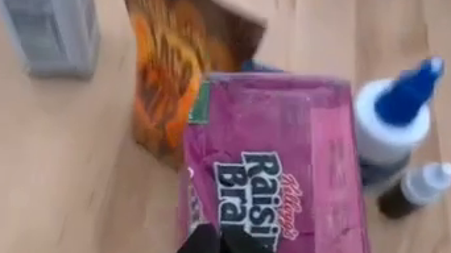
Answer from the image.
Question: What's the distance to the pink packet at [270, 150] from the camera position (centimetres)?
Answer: approximately 11.5 cm

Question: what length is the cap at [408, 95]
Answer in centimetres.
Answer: approximately 2.6 cm

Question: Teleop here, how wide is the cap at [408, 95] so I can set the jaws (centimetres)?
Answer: approximately 1.1 cm

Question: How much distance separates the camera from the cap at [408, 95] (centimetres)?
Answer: approximately 13.9 cm

